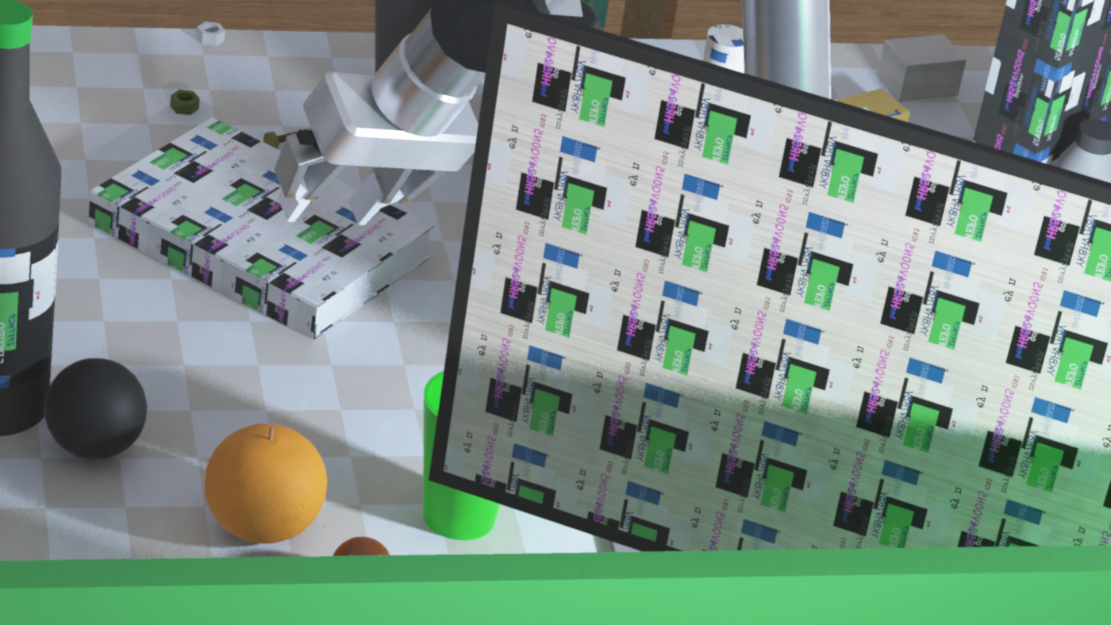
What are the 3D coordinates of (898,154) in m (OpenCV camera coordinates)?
(0.185, -0.085, 1.768)

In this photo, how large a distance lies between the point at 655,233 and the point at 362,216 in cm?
39.0

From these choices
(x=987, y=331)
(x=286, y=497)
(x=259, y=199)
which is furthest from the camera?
(x=259, y=199)

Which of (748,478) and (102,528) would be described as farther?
(102,528)

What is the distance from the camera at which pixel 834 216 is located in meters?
1.803

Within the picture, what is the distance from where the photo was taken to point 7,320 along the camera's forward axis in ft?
6.893

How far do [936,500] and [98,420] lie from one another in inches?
22.12

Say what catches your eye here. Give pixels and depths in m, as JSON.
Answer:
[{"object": "block", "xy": [921, 67], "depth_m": 2.650}, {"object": "ball", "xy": [95, 408], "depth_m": 2.105}]

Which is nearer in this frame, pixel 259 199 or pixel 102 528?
pixel 102 528

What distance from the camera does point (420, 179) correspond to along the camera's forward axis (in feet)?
7.145

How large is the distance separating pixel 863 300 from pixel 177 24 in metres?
2.243

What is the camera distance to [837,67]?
2694 millimetres

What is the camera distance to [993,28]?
4.210 metres

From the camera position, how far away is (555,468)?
1.961 m

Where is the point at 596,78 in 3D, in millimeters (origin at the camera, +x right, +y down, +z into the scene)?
(23, -130, 1810)

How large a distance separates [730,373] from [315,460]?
327 millimetres

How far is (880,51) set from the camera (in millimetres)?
2726

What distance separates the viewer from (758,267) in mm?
1837
